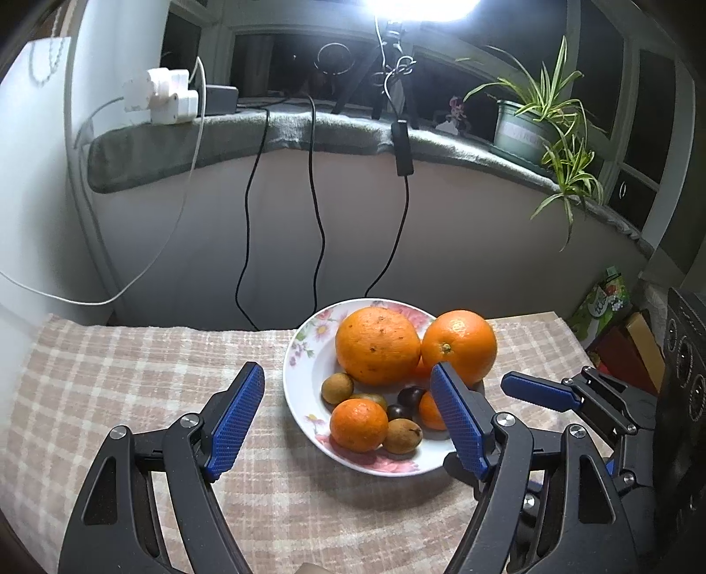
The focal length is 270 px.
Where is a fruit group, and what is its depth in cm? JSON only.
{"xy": [378, 347], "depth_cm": 20.2}
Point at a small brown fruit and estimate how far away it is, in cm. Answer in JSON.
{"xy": [403, 439], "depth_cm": 16.4}
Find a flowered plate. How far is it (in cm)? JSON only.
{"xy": [309, 359], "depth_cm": 22.8}
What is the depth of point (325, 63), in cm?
76.7
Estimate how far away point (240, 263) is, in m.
0.370
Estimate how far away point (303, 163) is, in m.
0.291
